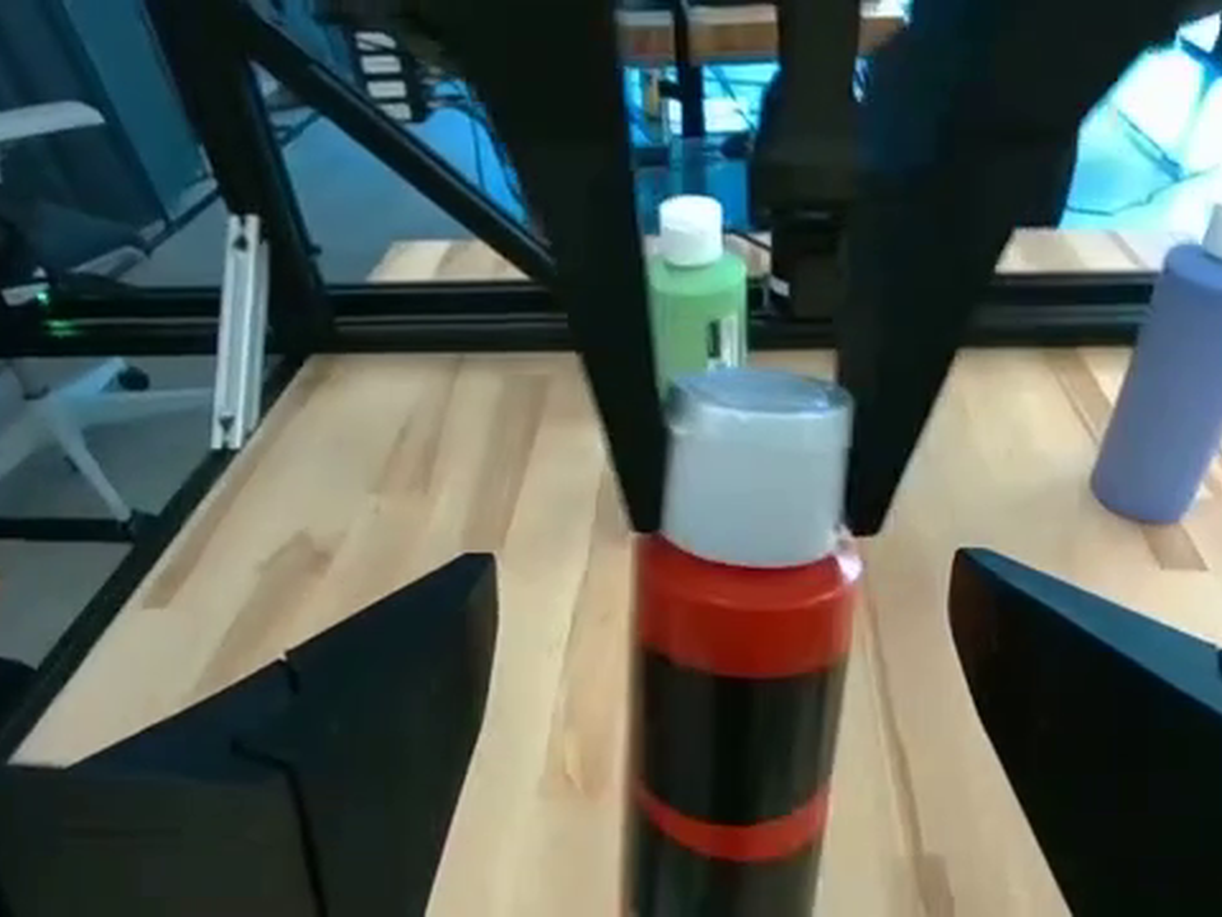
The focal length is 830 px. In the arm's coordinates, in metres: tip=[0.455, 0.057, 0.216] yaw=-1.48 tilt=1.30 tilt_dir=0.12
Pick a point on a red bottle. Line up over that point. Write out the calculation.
Red bottle: pixel (742, 676)
Going straight down, the gripper lands at: (745, 591)
Error right in the image ≈ -0.002 m
Error up in the image ≈ -0.006 m
Image right, in the arm's axes = (cos(yaw), sin(yaw)) = (cos(-1.48), sin(-1.48)) = (0.091, -0.996)
Image up, in the arm's axes = (-sin(yaw), cos(yaw)) = (0.996, 0.091)
Move = error right × image right + error up × image up = -0.002 × (0.091, -0.996) + (-0.006) × (0.996, 0.091) = (-0.006, 0.001) m
New position = tip + move = (0.455, 0.057) + (-0.006, 0.001) = (0.449, 0.058) m
Length of the move = √((-0.006)² + 0.001²) = 0.006 m
Lined up to begin with (within 0.02 m)? 0.006 < 0.02, so yes
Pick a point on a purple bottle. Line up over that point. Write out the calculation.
Purple bottle: pixel (1195, 357)
Going straight down, the gripper lands at: (745, 591)
Error right in the image ≈ 0.214 m
Error up in the image ≈ 0.248 m
Image right, in the arm's axes = (cos(yaw), sin(yaw)) = (cos(-1.48), sin(-1.48)) = (0.091, -0.996)
Image up, in the arm's axes = (-sin(yaw), cos(yaw)) = (0.996, 0.091)
Move = error right × image right + error up × image up = 0.214 × (0.091, -0.996) + 0.248 × (0.996, 0.091) = (0.266, -0.191) m
New position = tip + move = (0.455, 0.057) + (0.266, -0.191) = (0.721, -0.134) m
Length of the move = √(0.266² + (-0.191)²) = 0.327 m
Lined up to begin with (within 0.02 m)? 0.327 ≥ 0.02, so no
